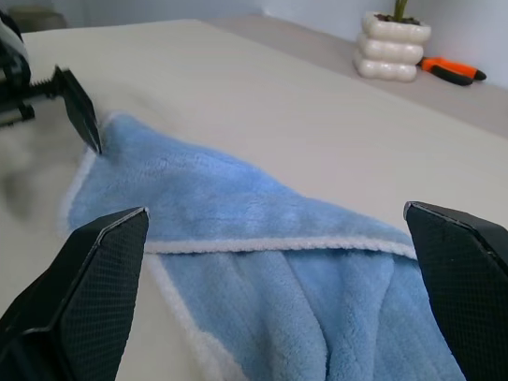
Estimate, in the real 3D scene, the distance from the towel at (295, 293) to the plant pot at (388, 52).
~0.470 metres
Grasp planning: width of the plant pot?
~0.098 metres
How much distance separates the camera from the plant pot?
~0.535 metres
